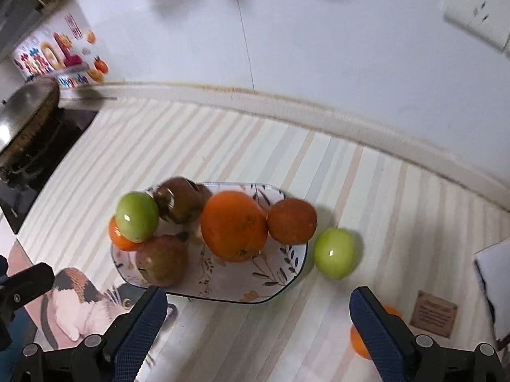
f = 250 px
(1) In this image, is the dark orange @ 292,220 narrower than 4 cm?
Solution: No
(2) how far the floral plate @ 227,290 from the green apple @ 137,215
Use a full sentence.
Solution: A string stretched from the floral plate @ 227,290 to the green apple @ 137,215 would measure 13.7 cm.
(3) What's the camera's distance to the dark orange @ 292,220? Use a full sentence.
Solution: The dark orange @ 292,220 appears at a camera distance of 26.2 cm.
(4) I'm wondering how far the dark orange @ 292,220 is from the brown card @ 433,313. Use a full sentence.
Solution: The vector from the brown card @ 433,313 to the dark orange @ 292,220 has a length of 23.2 cm.
